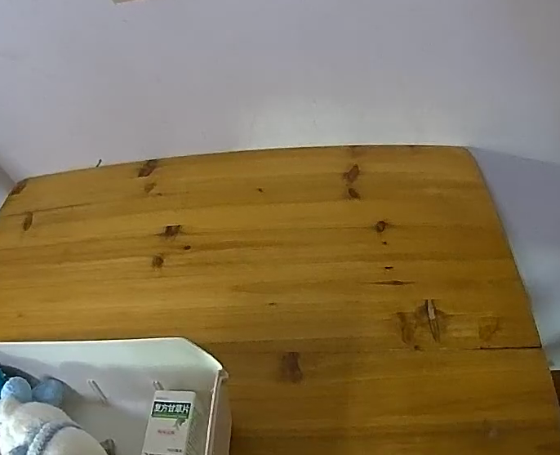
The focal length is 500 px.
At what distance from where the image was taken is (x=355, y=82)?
595 millimetres

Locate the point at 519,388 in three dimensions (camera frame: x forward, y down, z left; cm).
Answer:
(36.4, 12.3, -19.9)

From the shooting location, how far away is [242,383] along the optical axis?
1.297 feet

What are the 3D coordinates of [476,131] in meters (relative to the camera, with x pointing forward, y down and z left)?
(0.620, -0.133, -0.256)

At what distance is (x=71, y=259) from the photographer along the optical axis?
53.5 centimetres

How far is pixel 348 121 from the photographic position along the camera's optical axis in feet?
2.06

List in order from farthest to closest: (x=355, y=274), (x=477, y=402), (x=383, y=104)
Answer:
1. (x=383, y=104)
2. (x=355, y=274)
3. (x=477, y=402)

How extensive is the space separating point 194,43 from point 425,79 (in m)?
0.28

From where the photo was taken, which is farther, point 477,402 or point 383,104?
point 383,104

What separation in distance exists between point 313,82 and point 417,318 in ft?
1.05

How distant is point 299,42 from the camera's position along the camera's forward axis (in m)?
0.57

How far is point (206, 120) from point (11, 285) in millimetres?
316

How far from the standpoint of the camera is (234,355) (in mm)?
416

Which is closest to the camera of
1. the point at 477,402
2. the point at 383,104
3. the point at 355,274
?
the point at 477,402

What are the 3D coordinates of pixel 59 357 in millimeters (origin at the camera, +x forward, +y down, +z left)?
(365, 99, 177)

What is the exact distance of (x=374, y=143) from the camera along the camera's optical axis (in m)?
0.65

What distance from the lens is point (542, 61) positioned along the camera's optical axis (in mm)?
541

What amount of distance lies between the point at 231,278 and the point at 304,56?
28.2 cm

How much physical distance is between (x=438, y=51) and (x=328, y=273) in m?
0.30

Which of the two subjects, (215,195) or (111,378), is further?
(215,195)

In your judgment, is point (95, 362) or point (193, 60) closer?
point (95, 362)

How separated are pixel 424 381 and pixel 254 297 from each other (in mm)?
172

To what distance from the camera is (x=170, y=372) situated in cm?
37.2
